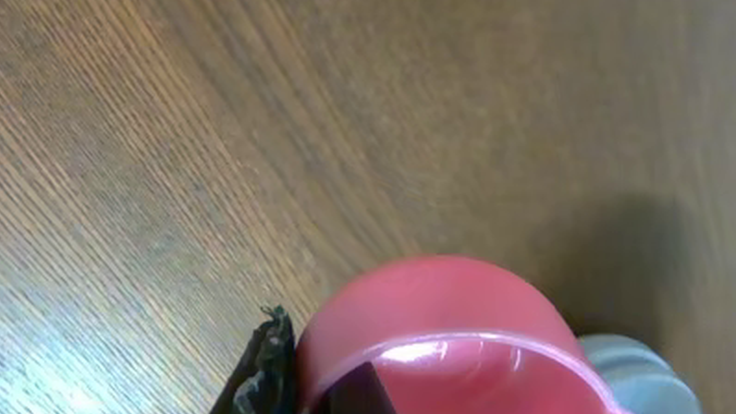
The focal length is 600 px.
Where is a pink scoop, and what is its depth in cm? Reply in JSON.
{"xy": [505, 407], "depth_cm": 10.1}
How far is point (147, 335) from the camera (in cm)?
21.2
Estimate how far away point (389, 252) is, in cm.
24.2
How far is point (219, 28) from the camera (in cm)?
18.7
